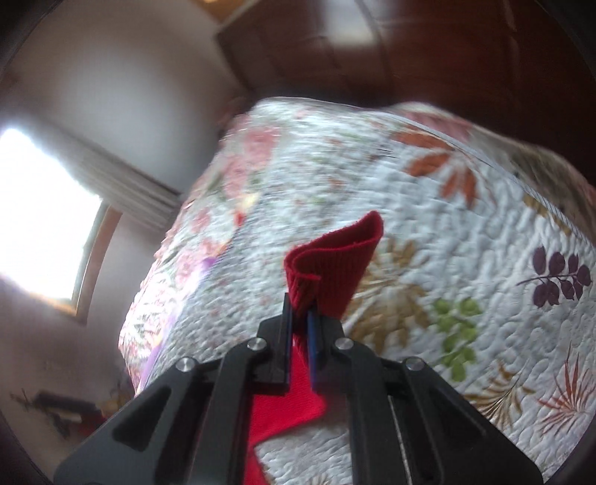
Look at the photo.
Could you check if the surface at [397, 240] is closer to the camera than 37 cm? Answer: Yes.
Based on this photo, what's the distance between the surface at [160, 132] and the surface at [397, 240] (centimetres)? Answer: 177.8 cm.
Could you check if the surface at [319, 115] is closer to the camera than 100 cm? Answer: Yes.
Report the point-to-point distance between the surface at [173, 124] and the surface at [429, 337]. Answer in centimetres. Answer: 186.8 cm.
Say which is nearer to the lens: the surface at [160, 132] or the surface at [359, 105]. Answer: The surface at [359, 105].
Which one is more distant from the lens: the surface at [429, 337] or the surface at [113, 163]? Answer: The surface at [113, 163].
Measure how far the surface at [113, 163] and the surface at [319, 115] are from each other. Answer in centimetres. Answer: 144.4 cm.
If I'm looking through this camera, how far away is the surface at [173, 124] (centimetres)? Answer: 135.1 cm.
